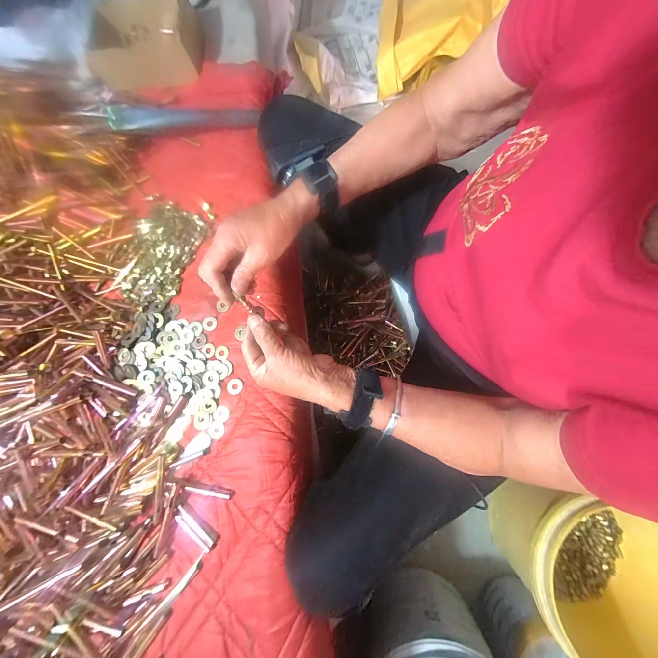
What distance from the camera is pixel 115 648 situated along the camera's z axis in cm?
32.3

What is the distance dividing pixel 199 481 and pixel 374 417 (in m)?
0.256

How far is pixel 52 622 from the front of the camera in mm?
320

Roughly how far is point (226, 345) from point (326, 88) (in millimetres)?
1104

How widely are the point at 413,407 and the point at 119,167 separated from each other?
62.4 cm

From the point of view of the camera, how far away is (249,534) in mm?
339

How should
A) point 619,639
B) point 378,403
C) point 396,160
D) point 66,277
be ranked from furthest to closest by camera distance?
point 619,639 → point 66,277 → point 396,160 → point 378,403

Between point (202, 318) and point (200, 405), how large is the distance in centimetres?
12.7

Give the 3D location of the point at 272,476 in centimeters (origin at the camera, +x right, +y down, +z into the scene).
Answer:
(-7.1, 18.6, 34.9)

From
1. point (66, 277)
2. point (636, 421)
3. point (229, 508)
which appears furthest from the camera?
point (66, 277)

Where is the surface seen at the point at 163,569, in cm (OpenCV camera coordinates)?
(-20.7, 30.1, 34.6)

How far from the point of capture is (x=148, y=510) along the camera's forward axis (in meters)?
0.366

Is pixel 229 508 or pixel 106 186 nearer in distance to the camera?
pixel 229 508

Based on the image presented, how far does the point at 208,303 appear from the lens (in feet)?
1.368

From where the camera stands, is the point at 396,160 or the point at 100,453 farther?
the point at 100,453

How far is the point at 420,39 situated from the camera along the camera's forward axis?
2.736ft

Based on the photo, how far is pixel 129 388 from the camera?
39.5cm

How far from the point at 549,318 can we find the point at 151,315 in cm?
48.2

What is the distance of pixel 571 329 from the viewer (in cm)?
20.2

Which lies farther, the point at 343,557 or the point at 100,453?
the point at 100,453

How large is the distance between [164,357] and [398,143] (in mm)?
416

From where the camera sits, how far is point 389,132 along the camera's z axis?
1.022 feet

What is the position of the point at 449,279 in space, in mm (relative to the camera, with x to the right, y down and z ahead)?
(142, -59, 327)
